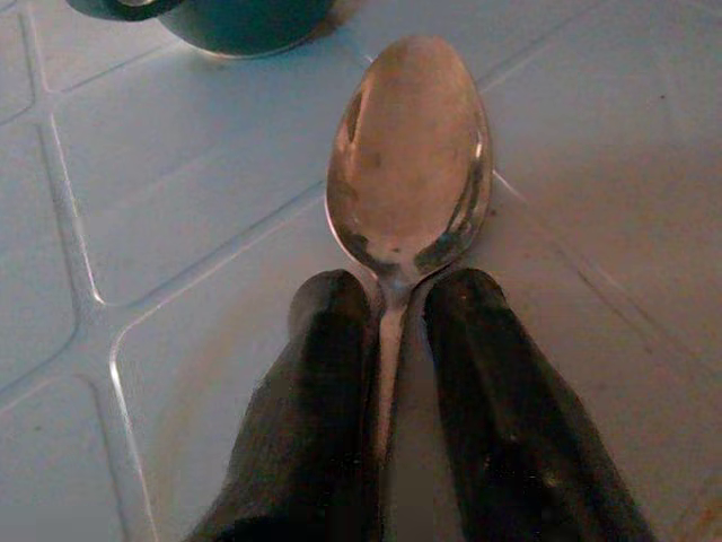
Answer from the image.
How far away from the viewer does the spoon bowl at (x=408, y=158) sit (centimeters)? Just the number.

12

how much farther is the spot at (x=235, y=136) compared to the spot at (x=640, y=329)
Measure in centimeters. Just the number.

4

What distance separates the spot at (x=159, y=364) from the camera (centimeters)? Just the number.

10

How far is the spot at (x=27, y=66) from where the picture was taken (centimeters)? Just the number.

18

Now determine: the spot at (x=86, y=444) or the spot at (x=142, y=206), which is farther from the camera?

spot at (x=142, y=206)

